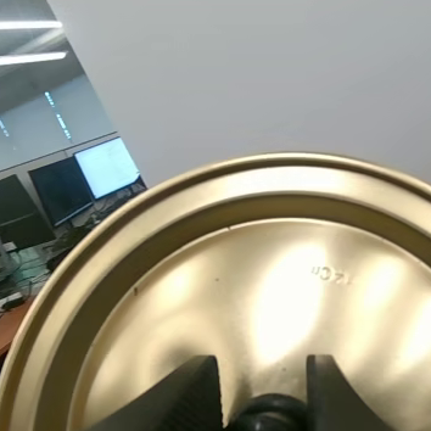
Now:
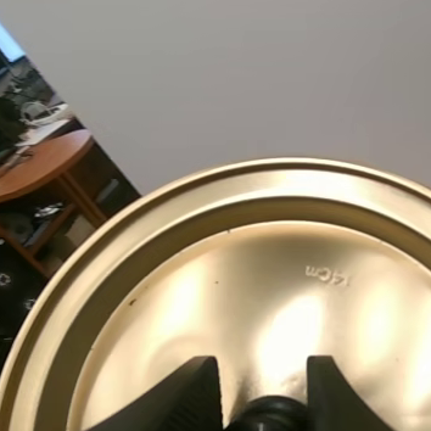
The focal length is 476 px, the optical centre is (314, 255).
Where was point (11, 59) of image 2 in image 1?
[97, 196]
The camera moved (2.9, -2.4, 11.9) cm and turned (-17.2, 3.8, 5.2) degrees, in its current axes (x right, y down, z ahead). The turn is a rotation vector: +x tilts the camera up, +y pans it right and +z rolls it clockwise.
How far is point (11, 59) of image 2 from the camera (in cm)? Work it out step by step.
In image 1: (97, 196)
Lens distortion: too large to triangulate
Depth by eye ≈ 298.8 cm
